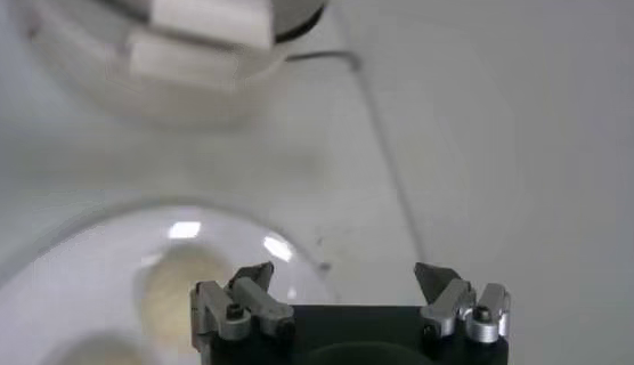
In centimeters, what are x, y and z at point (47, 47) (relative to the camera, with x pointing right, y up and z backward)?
(-26.1, 13.1, -36.7)

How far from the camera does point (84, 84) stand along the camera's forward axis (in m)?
0.37

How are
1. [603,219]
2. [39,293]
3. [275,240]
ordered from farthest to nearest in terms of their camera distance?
1. [603,219]
2. [275,240]
3. [39,293]

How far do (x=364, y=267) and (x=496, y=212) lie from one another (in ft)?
0.69

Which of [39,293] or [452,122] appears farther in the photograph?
[452,122]

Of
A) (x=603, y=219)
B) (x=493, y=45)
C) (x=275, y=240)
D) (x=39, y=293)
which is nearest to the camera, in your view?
(x=39, y=293)

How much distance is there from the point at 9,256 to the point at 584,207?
623 millimetres

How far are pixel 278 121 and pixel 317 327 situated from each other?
1.057ft

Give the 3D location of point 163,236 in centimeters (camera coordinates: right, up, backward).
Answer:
(-14.0, -5.0, -34.6)

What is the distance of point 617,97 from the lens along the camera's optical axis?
0.49 m

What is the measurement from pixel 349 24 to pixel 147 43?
296mm

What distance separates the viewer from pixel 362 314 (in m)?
0.16

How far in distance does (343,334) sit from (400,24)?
1.784ft

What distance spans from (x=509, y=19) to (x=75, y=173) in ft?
1.86

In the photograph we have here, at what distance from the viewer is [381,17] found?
0.57 m

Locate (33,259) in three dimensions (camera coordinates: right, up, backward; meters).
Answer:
(-0.226, -0.061, -0.302)

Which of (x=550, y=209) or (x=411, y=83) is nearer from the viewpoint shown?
(x=550, y=209)

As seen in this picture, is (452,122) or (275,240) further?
(452,122)

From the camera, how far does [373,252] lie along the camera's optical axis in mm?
434

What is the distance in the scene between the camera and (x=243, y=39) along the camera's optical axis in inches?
12.07

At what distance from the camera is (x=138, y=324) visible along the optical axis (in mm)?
316

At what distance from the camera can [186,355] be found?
1.062ft

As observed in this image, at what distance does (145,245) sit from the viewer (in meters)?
0.34
